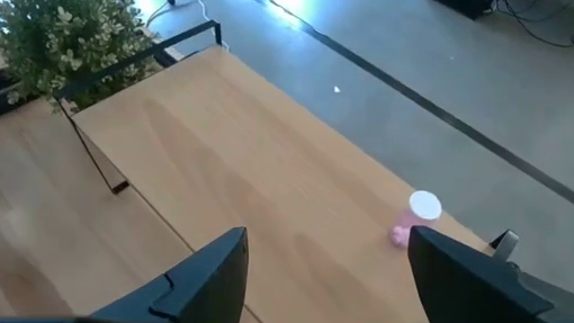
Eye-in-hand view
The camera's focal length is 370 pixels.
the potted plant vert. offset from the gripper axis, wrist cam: 0.074 metres up
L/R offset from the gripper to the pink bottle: 0.085 metres to the right
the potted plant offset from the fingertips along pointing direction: 0.343 metres
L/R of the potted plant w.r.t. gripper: left
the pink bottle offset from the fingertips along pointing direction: 0.161 metres
